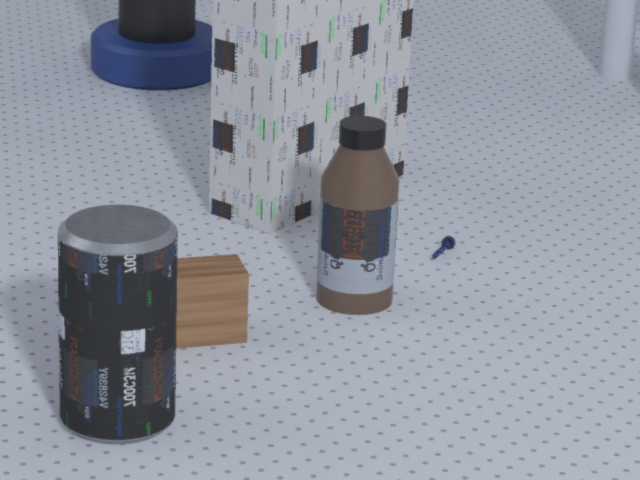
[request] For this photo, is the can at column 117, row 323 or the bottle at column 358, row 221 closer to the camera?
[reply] the can
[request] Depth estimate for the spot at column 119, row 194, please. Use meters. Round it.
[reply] ~1.5m
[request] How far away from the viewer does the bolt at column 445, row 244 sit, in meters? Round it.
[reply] ~1.4m
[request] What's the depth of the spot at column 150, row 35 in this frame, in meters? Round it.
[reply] ~1.7m
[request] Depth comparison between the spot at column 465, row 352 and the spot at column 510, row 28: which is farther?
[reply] the spot at column 510, row 28
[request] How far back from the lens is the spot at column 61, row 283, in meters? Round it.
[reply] ~1.1m
